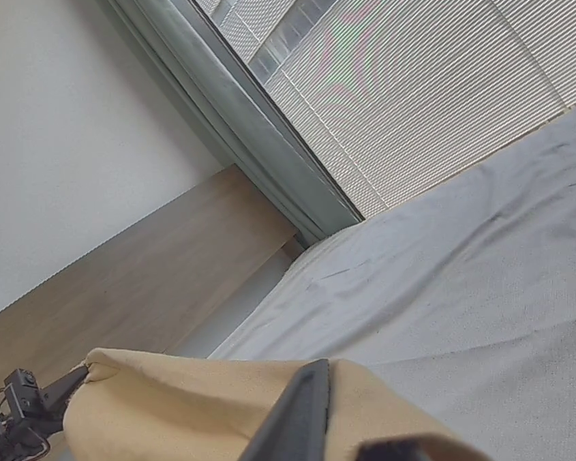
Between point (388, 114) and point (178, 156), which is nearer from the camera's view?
point (388, 114)

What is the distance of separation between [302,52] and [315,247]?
0.742 m

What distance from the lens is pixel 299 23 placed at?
1134 millimetres

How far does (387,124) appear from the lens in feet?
3.716

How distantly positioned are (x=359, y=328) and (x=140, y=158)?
3.639ft

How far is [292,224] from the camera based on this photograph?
1.480 metres

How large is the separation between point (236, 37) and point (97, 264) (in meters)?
1.023

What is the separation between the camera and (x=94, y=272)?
3.403 feet

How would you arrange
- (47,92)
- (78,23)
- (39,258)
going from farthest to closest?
(78,23) → (47,92) → (39,258)

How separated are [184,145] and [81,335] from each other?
85.1cm

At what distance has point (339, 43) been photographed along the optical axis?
1086mm

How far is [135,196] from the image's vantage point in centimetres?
126.7

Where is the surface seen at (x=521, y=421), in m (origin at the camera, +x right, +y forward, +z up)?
(0.181, 0.233, -0.160)

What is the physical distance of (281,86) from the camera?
1.327 metres

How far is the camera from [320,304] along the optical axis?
82.0 centimetres

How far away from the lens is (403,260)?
696 millimetres

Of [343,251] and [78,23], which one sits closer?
[343,251]

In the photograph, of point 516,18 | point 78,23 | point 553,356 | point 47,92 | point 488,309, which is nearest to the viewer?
point 553,356

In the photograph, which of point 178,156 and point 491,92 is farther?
point 178,156

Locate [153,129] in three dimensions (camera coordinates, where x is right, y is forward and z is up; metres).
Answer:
(-0.571, 1.403, 0.408)

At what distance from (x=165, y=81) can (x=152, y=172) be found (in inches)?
17.01

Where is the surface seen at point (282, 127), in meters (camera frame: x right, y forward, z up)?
(-0.025, 1.342, 0.397)

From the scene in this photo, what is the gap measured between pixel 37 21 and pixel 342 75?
137.0cm
